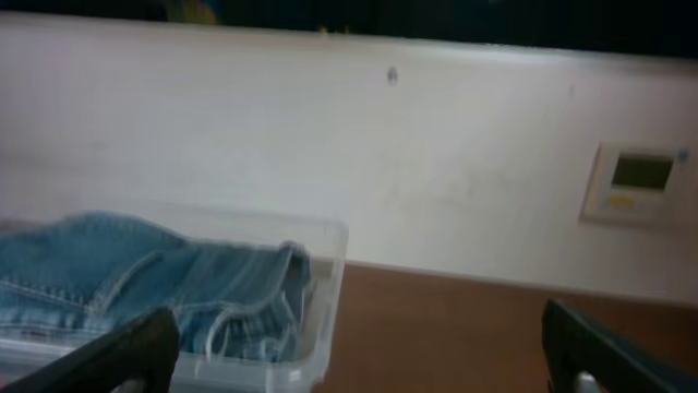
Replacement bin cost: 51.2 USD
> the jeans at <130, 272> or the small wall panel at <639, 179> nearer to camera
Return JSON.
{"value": "jeans"}
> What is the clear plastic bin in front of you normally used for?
Holding or storing things
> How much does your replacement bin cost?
51.2 USD
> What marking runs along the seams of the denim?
Lines of stitching
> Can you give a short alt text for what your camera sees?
Blue denim lies in a clear plastic bin on a brown surface, with a small panel on the white wall behind.
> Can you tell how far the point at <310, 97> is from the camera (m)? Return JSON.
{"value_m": 0.60}
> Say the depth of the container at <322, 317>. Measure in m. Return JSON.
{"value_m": 0.27}
